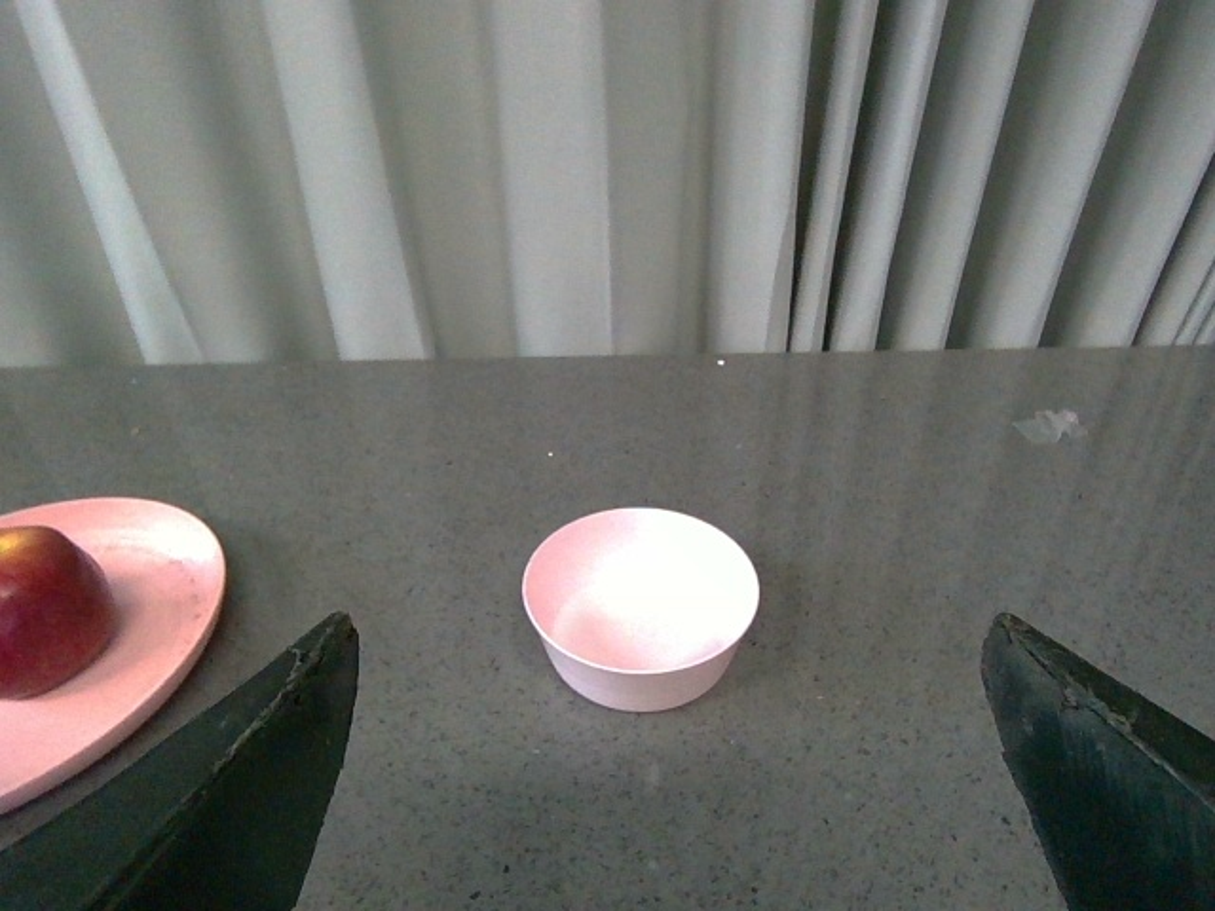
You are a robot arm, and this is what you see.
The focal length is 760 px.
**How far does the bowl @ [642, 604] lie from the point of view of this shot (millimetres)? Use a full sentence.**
The distance between the lens and the bowl @ [642, 604] is 431 millimetres.

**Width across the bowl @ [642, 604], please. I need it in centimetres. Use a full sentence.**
A grasp on the bowl @ [642, 604] requires a jaw opening of about 11.8 centimetres.

